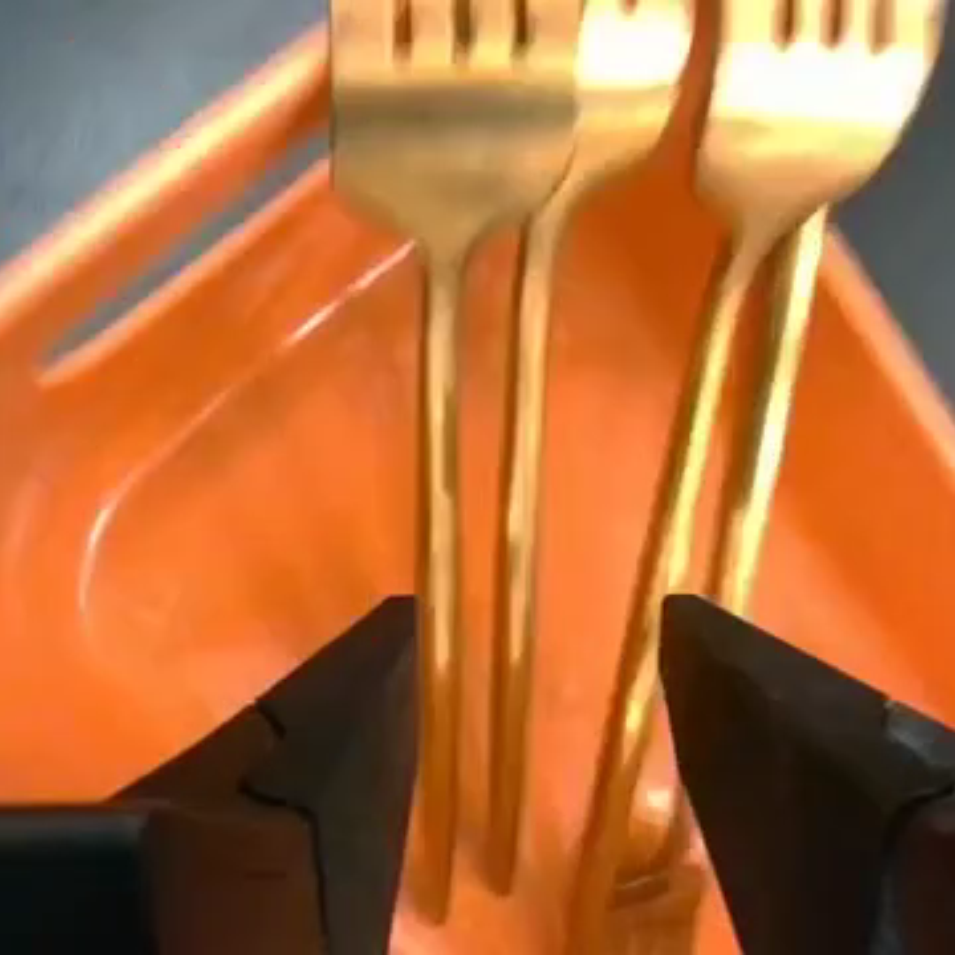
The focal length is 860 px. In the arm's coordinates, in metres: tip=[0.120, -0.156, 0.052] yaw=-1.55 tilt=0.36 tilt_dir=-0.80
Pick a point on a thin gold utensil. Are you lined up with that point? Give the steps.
Thin gold utensil: pixel (823, 62)
Where the gripper would land: (433, 551)
Offset right in the image ≈ 0.027 m
Offset up in the image ≈ 0.067 m
Image right, in the arm's axes = (cos(yaw), sin(yaw)) = (cos(-1.55), sin(-1.55)) = (0.021, -1.000)
Image up, in the arm's axes = (-sin(yaw), cos(yaw)) = (1.000, 0.021)
Move = offset right * image right + offset up * image up = 0.027 * (0.021, -1.000) + 0.067 * (1.000, 0.021) = (0.068, -0.026) m
Target = tip + move = (0.120, -0.156) + (0.068, -0.026) = (0.188, -0.182) m
Distance to move = sqrt(0.068^2 + (-0.026)^2) = 0.073 m
Lined up (within 0.02 m)? 0.073 >= 0.02, so no
